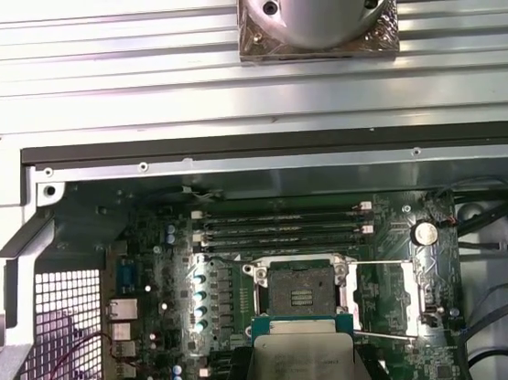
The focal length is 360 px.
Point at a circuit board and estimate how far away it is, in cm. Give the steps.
Position in the image: (185, 265)
Edge pixels: (116, 296), (460, 296)
Apparent span = 460 - 116 = 344 px
True span ≈ 30.0 cm
Distance = focal length · true span / apparent span = 360 · 30.0 / 344 = 31.4 cm
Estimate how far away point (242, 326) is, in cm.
32.2
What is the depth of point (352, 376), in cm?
15.6
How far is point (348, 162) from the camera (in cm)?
18.2
